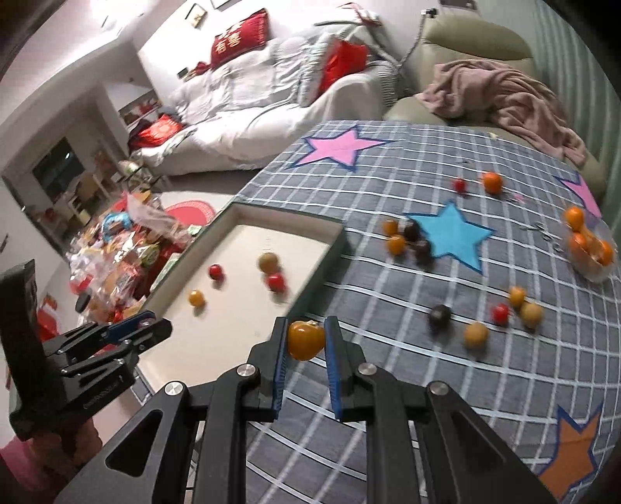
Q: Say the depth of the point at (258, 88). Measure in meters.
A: Approximately 1.469 m
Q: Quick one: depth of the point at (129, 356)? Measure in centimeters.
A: Approximately 13.0 cm
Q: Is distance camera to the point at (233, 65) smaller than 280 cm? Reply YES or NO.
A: YES
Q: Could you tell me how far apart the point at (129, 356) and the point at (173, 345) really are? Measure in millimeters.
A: Approximately 152 mm
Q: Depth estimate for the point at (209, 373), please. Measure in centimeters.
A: Approximately 23.4 cm
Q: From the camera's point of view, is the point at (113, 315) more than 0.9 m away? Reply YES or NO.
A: NO
